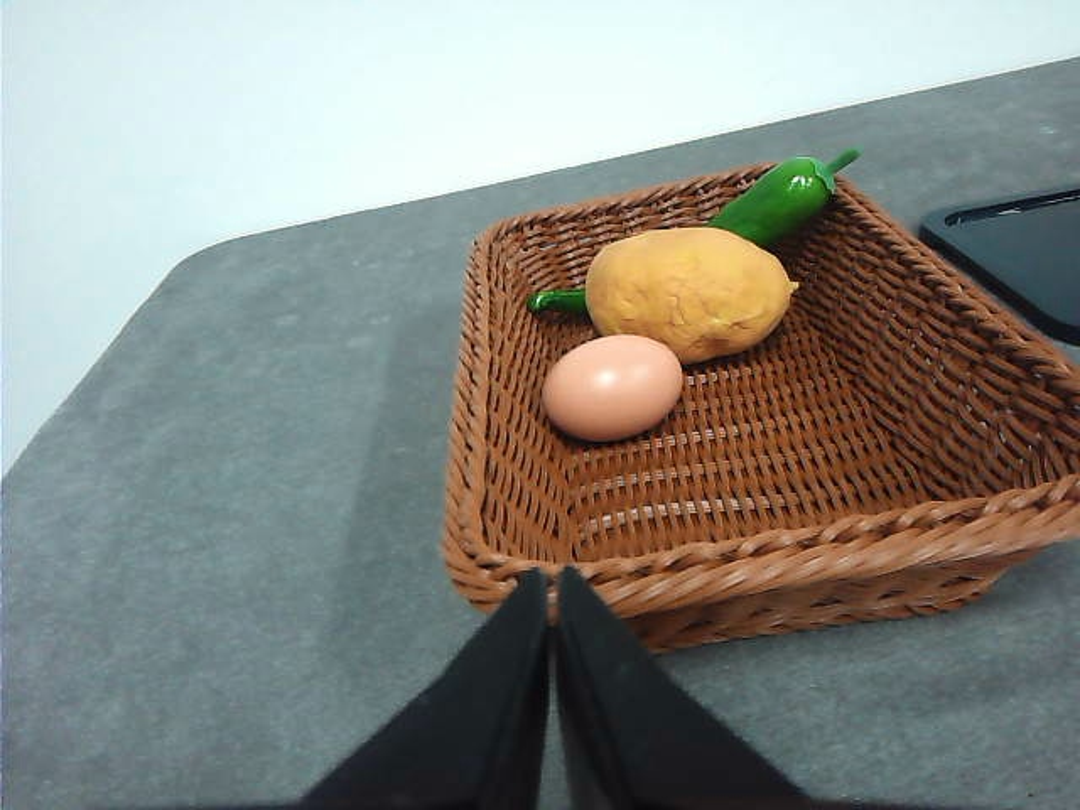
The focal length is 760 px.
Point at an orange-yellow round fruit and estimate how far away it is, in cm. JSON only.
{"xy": [687, 294], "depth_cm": 33.1}
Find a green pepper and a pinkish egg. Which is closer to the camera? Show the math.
Green pepper: pixel (772, 198), depth ≈ 37.9 cm
Pinkish egg: pixel (613, 385), depth ≈ 30.8 cm
Depths: 30.8 < 37.9
Answer: pinkish egg
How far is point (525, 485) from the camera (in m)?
0.27
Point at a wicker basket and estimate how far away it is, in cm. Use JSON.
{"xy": [944, 540], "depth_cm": 18.9}
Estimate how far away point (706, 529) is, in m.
0.28
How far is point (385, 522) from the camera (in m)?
0.33
